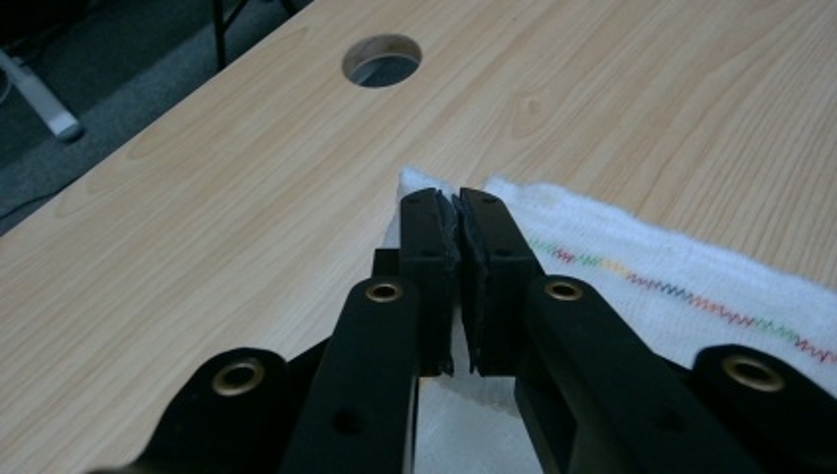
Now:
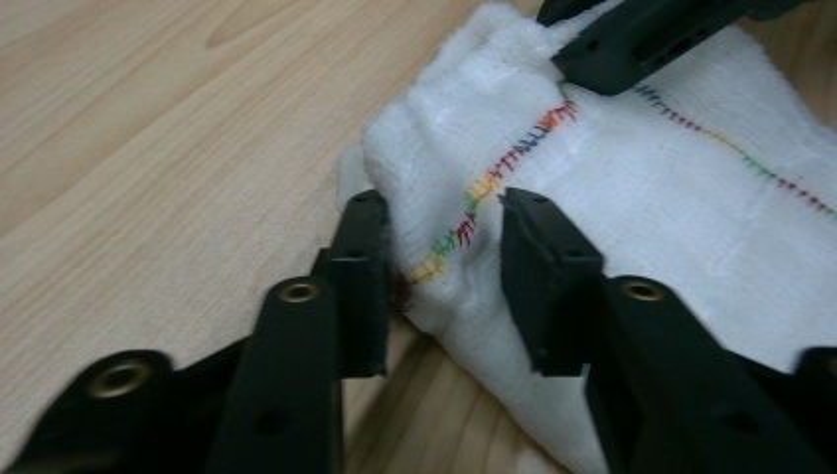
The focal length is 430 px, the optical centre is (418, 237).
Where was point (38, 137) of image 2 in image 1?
hidden
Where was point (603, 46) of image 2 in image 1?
moved
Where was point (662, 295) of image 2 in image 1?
on the gripper
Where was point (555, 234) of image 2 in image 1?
on the gripper
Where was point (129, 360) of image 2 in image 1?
on the gripper
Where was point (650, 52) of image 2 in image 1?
moved
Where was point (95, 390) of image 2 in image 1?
on the gripper
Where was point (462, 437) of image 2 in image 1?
out of view
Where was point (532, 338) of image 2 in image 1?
on the gripper
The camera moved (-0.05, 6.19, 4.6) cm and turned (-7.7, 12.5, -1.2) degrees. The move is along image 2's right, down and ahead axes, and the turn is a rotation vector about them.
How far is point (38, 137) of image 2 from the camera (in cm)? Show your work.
Match in image 1: hidden, so can't triangulate
Depth by eye ~ 11.5 cm
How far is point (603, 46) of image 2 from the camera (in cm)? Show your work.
Match in image 1: it moved, so can't triangulate
Depth by eye ~ 11.4 cm
